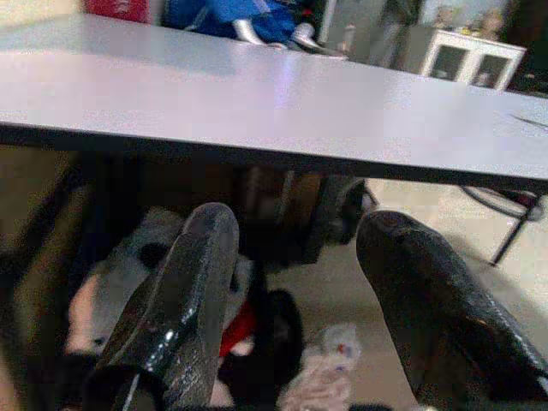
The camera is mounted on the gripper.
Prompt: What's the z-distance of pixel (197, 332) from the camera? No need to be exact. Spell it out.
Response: Six centimetres.

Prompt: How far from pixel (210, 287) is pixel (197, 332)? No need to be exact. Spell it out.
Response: One centimetre.

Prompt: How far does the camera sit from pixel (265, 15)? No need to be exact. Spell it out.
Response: Ninety-six centimetres.

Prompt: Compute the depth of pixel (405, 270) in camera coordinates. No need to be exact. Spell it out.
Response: Seven centimetres.

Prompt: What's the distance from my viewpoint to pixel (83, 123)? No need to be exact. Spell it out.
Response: Twenty-seven centimetres.

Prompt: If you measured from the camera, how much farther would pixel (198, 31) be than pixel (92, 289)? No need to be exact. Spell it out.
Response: Twenty-eight centimetres.

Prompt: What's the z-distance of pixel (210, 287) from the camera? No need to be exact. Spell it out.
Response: Seven centimetres.

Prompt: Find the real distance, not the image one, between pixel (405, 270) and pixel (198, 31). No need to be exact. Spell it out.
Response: One hundred centimetres.

